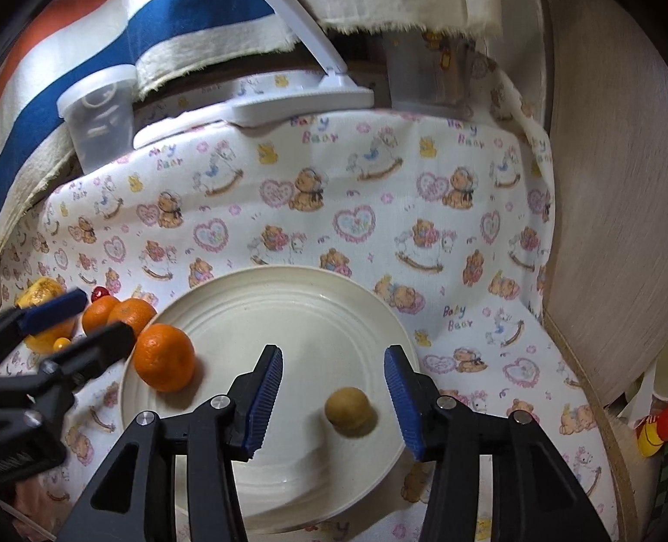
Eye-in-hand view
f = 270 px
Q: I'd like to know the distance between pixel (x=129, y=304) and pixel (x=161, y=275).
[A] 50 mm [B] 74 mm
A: [B]
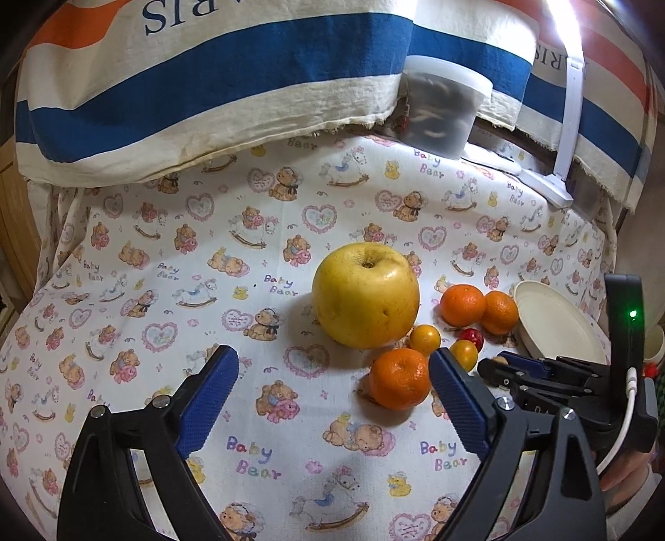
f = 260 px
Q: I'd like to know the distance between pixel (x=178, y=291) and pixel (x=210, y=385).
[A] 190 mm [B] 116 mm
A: [A]
